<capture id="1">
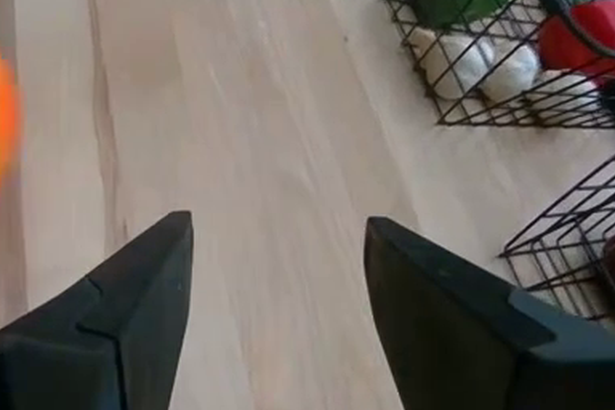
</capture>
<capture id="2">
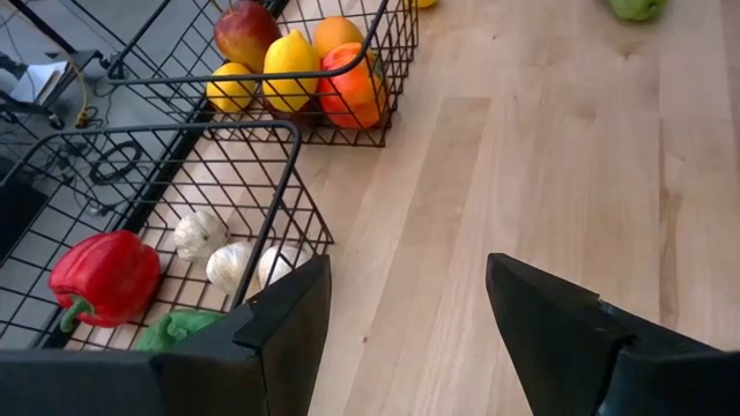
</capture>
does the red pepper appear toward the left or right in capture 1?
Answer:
right
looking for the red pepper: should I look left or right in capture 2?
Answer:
left
